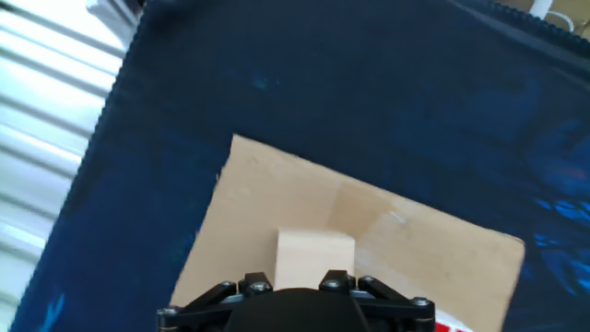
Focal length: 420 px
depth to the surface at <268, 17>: 15.8 inches.
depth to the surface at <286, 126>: 15.5 inches.
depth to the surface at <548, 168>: 16.1 inches.
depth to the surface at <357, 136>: 15.7 inches.
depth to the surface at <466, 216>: 15.7 inches.
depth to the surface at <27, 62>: 15.1 inches.
